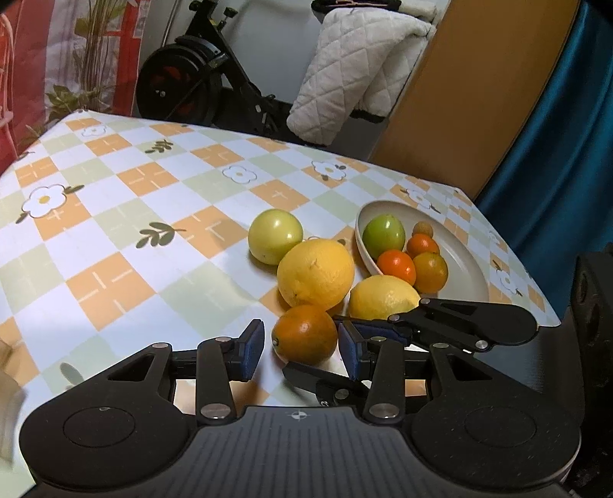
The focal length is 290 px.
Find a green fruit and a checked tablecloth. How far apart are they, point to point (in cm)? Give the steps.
Green fruit: pixel (275, 236), depth ≈ 22.5 cm
Checked tablecloth: pixel (115, 230), depth ≈ 21.5 cm
Gap in the image plane ≈ 14.4 cm
Depth gap = 22.5 - 21.5 = 1.0 cm
Straight-line distance = sqrt(gap in the image plane^2 + depth gap^2) = sqrt(14.4^2 + 1.0^2) = 14.4 cm
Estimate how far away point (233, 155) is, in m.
0.367
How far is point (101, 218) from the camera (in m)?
0.217
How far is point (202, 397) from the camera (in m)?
0.066
